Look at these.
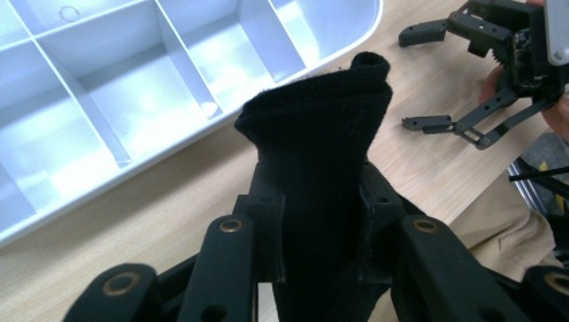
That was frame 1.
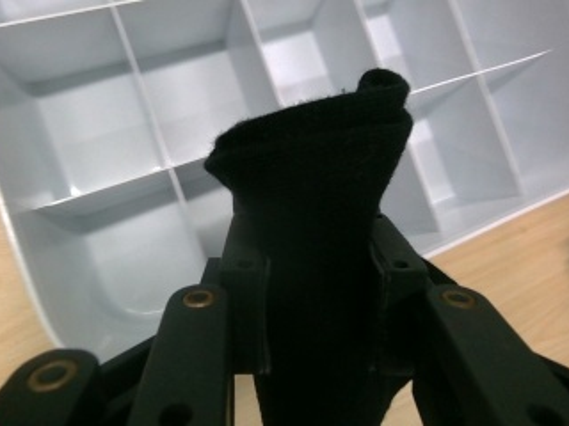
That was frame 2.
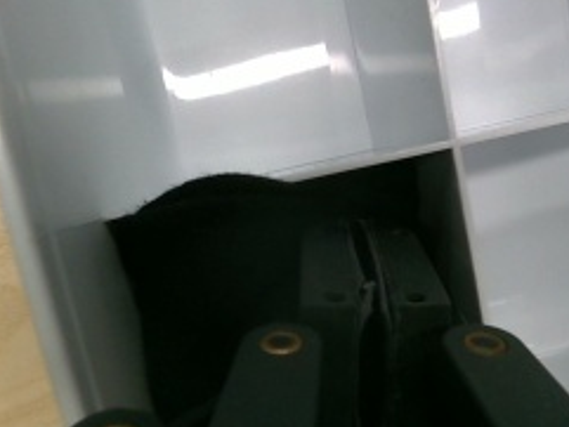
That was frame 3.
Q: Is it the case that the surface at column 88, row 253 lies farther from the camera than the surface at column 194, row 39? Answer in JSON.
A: {"estimate": false}
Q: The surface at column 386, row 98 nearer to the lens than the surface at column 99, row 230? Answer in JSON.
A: {"estimate": false}
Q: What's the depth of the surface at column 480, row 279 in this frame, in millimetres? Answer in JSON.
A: {"estimate_mm": 81}
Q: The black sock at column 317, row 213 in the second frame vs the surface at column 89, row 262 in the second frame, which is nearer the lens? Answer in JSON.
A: {"estimate": "black sock at column 317, row 213 in the second frame"}
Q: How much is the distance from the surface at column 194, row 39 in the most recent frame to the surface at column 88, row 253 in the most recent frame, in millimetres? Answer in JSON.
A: {"estimate_mm": 76}
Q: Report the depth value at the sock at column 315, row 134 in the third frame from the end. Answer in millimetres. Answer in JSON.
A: {"estimate_mm": 74}
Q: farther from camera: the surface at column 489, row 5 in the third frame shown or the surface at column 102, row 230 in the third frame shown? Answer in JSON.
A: {"estimate": "surface at column 489, row 5 in the third frame shown"}
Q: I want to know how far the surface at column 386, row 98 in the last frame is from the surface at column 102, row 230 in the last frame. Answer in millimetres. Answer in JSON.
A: {"estimate_mm": 68}
